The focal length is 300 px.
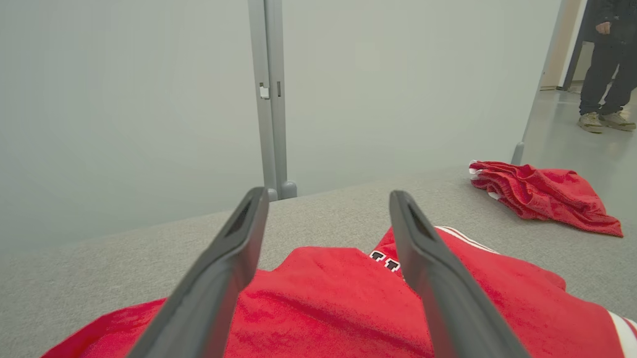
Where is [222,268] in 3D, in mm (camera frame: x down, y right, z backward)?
(22, -23, -72)

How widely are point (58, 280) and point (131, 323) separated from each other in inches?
5.41

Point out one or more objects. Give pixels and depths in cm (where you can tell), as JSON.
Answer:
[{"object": "person", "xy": [618, 39]}, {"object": "grey metal post", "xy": [264, 84], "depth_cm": 66.0}, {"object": "red cloth", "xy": [321, 316], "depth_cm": 22.1}]

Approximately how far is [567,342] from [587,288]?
5.91 inches

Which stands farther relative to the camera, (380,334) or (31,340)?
(31,340)

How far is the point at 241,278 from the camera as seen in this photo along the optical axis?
7.9 cm

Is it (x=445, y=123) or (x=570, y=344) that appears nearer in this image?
(x=570, y=344)

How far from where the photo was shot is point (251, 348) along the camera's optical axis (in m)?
0.210

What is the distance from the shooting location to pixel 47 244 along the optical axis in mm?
598

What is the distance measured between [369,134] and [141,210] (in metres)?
0.591

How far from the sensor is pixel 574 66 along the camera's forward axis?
3.570 m

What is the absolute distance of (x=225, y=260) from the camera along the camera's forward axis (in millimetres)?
74

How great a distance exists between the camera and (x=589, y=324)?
19.3cm

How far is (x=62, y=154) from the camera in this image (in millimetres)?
550

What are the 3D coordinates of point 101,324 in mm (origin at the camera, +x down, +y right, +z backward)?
(111, -165, -219)

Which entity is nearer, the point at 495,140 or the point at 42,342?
the point at 42,342

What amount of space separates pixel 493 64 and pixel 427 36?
0.282 meters

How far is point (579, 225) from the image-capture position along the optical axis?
38.1cm
